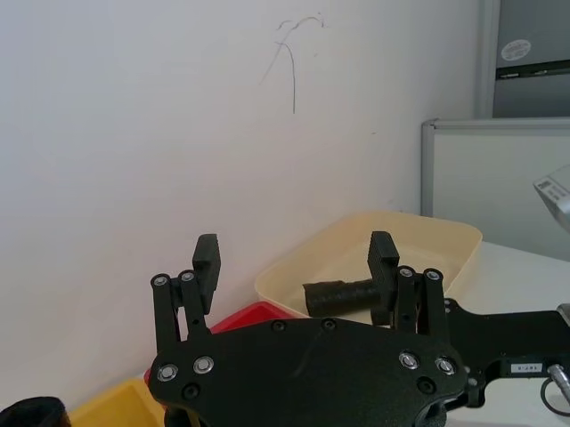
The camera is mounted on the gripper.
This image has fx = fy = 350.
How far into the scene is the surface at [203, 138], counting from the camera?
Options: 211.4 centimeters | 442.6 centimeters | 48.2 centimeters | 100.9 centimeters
48.2 centimeters
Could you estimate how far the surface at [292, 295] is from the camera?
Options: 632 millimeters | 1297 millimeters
632 millimeters
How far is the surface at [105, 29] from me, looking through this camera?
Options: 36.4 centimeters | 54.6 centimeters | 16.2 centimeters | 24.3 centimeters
36.4 centimeters
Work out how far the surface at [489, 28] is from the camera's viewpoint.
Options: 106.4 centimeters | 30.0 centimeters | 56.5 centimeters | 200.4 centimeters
106.4 centimeters
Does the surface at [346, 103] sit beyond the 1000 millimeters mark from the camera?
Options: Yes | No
No
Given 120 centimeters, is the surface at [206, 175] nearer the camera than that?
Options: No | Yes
Yes
